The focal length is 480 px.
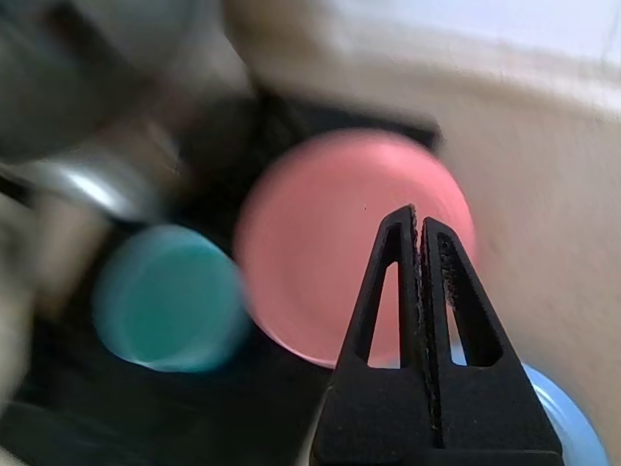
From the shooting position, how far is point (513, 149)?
0.40 m

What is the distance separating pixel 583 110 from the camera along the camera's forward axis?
15.55 inches

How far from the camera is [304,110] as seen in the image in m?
0.48

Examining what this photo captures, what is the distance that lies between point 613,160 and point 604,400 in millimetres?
195

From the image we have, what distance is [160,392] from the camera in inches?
17.14

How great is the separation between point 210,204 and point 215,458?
0.23 meters

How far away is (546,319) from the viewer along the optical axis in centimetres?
35.2

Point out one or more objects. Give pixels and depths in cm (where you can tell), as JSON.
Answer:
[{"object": "metal pot", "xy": [43, 69]}, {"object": "bowl", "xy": [168, 298], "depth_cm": 44.0}, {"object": "pink plate", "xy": [307, 253], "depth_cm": 42.0}]

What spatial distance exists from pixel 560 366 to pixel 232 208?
314 mm

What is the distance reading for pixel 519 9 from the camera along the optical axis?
388mm

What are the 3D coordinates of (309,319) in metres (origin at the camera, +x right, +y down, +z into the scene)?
(0.000, 0.071, 0.391)

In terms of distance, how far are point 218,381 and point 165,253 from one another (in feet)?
0.41

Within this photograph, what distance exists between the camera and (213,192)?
47.7cm

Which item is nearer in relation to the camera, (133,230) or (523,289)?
(523,289)

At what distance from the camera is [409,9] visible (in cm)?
44.4

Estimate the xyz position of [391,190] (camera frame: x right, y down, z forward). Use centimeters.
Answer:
(7.3, -3.8, 42.4)
